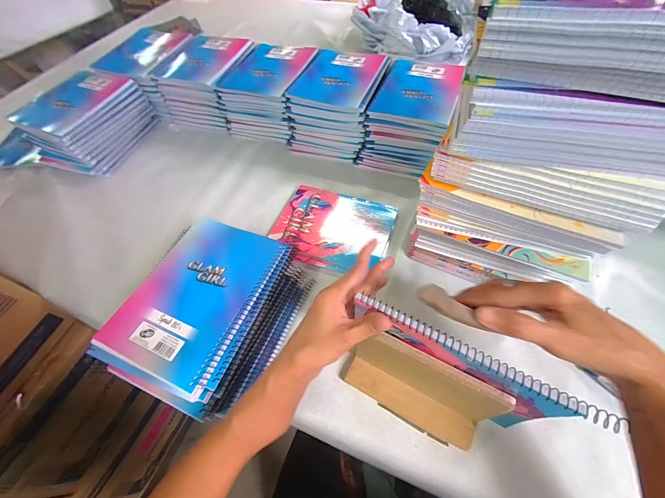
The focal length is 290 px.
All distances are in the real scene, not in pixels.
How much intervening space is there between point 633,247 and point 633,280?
5.8 cm

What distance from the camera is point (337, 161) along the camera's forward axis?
62.6 cm

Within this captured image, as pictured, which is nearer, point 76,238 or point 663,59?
point 663,59

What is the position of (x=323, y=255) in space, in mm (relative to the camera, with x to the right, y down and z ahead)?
(-14, 10, 488)

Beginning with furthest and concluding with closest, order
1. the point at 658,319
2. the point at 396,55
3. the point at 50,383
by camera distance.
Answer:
the point at 396,55 > the point at 50,383 > the point at 658,319

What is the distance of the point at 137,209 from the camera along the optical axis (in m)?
0.578

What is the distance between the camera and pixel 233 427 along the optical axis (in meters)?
0.268

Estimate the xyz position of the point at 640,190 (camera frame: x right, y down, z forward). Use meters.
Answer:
(0.262, -0.050, 0.250)

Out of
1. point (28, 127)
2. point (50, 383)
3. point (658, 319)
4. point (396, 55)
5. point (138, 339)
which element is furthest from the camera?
point (396, 55)

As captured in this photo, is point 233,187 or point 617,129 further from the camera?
point 233,187

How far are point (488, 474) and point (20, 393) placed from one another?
2.387 ft

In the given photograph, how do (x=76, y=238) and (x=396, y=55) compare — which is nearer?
(x=76, y=238)

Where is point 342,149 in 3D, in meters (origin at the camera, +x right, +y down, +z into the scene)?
(0.021, -0.213, 0.628)

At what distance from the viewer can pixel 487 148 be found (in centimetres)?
27.3

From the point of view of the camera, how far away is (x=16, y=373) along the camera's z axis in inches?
19.15

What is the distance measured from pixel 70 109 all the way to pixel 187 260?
499 mm

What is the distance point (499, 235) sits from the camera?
1.180 ft

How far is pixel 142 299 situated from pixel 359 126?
45.6 cm

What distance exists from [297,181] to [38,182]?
58.6 cm

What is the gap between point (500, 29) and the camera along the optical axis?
0.202 m

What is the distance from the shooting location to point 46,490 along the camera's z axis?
594mm

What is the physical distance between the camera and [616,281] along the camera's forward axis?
1.509ft

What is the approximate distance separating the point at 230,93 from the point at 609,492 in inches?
32.80
